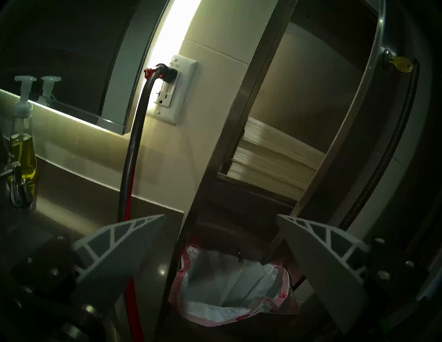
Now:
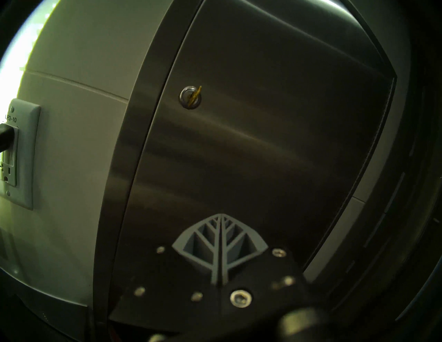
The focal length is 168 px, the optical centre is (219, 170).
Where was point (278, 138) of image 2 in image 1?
[330, 95]
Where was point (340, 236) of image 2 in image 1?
[384, 197]
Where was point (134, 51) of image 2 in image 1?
[251, 41]
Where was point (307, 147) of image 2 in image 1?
[350, 105]
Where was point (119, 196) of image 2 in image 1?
[234, 120]
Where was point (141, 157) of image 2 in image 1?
[250, 98]
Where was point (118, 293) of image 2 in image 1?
[212, 198]
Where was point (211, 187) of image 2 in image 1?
[286, 122]
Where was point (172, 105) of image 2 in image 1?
[269, 70]
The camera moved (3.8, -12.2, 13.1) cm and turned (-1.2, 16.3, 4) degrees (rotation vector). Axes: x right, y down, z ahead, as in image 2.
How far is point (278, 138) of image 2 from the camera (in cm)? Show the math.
Same point in image 1: (330, 95)
Lens distortion: too large to triangulate
Depth by eye: about 20.8 cm
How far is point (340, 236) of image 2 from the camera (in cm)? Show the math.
Same point in image 1: (384, 197)
Lens distortion: too large to triangulate
Depth by eye: about 36.6 cm
